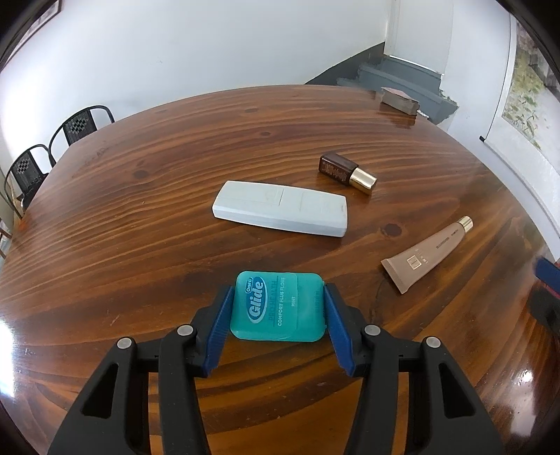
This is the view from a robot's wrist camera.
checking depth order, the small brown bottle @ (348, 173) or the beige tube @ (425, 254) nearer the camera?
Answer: the beige tube
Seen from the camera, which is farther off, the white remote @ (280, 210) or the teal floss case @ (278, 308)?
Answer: the white remote
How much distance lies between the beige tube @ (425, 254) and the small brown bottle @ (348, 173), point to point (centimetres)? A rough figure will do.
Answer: ~10 cm
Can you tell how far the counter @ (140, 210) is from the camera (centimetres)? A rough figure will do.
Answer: ~18 cm
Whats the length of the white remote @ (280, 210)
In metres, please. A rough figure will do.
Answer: ~0.10 m
